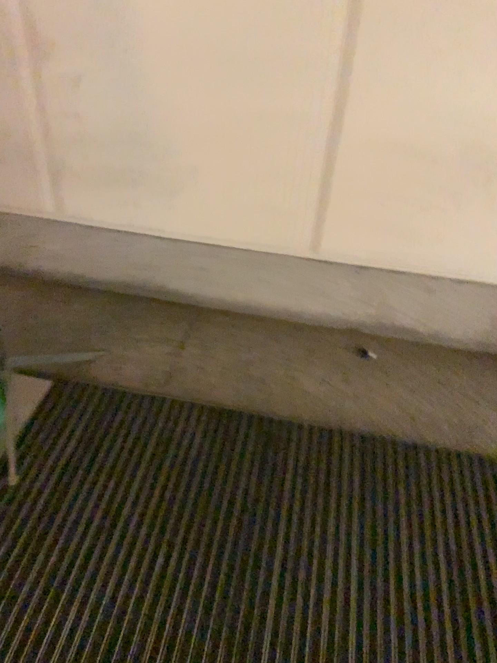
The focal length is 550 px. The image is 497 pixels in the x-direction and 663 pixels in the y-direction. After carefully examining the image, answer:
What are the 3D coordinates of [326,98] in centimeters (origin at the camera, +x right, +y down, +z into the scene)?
(22, -64, 158)

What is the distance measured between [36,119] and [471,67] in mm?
1288

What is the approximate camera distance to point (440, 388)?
1866mm

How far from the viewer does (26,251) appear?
2.10 m

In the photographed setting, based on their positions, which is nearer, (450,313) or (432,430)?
(432,430)

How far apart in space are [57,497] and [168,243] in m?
0.92

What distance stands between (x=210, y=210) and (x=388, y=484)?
3.38 feet

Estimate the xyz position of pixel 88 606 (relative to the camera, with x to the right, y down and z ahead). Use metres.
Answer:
(-0.37, 0.65, 1.28)

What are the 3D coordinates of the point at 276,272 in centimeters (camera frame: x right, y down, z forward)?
(11, -19, 199)

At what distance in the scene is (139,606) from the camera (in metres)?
1.28

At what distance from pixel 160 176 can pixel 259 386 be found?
757 mm

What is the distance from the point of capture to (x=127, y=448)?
5.31 feet

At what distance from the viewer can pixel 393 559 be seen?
140cm

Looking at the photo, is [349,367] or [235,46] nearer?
[235,46]

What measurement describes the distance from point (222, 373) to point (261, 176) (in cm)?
66

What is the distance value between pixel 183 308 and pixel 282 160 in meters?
0.70

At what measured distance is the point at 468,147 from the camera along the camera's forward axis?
1601 mm

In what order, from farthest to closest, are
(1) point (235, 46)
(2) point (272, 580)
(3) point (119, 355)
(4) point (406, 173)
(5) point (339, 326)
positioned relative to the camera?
(5) point (339, 326), (3) point (119, 355), (4) point (406, 173), (1) point (235, 46), (2) point (272, 580)

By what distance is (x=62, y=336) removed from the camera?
77.2 inches

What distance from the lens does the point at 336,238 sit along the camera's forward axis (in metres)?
1.87

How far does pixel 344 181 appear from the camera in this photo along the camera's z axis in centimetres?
173

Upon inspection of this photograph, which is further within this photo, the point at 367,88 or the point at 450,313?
the point at 450,313

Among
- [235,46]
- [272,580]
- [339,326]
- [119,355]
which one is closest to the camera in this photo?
[272,580]
